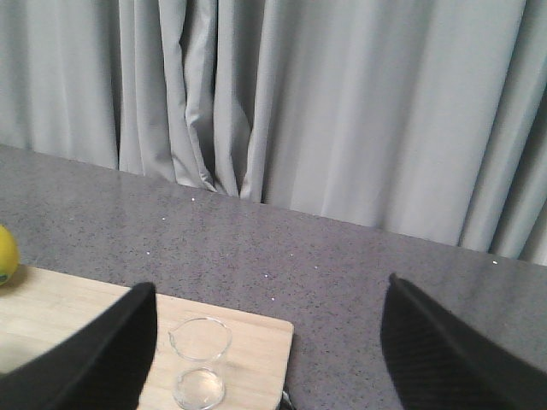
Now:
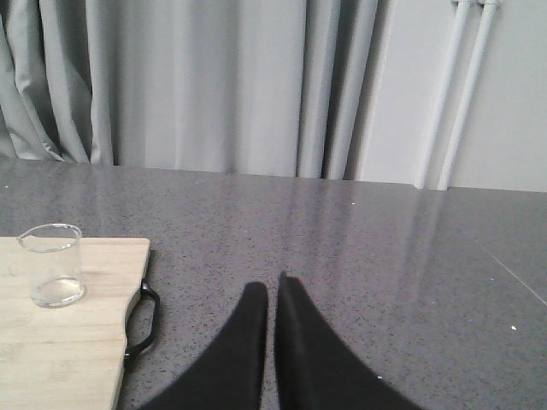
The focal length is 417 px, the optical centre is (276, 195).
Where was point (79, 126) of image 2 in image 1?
[235, 162]
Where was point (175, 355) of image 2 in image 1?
out of view
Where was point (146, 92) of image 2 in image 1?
[304, 133]
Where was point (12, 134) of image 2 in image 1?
[174, 160]
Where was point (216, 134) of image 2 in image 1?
[371, 185]
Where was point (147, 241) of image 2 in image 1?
[291, 326]
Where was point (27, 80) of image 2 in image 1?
[196, 115]
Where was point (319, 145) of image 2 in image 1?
[494, 215]
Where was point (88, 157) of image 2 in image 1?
[238, 191]
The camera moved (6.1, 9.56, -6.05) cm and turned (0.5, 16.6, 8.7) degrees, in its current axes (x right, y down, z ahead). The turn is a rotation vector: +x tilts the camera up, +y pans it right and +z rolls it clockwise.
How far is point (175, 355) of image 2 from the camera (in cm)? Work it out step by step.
Same point in image 1: out of view, so can't triangulate
Estimated depth ≈ 35.7 cm
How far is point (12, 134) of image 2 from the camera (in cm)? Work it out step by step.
Same point in image 1: (174, 160)
Lens distortion: small
Corrected for the turn = (174, 160) rotated by (-0.5, -16.6, -8.7) degrees = (28, 187)
Shift in y = 187 − 134 = 53 px
Pixels from centre = 187 − 195 = -8 px
Depth = (focal length × move down − pixels from centre × move ahead) / shift = (417 × 9.56 − (-8) × (-6.05)) / 53 = (3986.52 − 48.4) / 53 = 3938.12 / 53 = 74.3 cm
